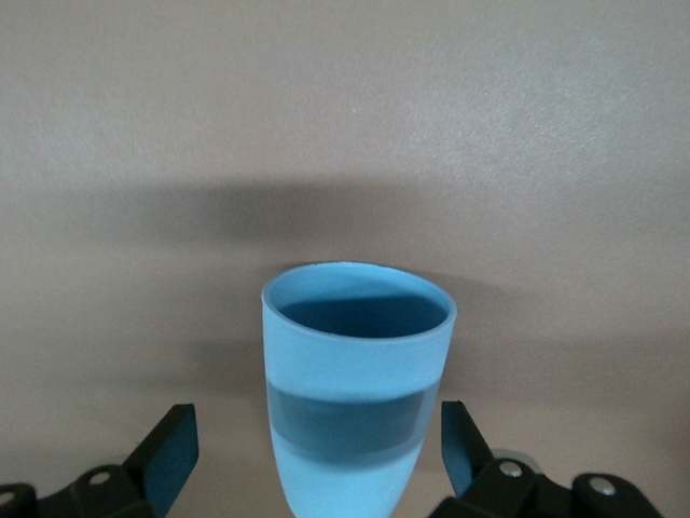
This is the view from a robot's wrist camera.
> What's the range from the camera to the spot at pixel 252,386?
21.8cm.
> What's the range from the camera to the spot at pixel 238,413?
22.3cm.
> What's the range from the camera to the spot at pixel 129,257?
20.8cm.
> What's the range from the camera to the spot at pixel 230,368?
21.7cm.
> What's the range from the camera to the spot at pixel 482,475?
10.5cm.
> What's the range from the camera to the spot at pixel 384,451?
16.1cm.
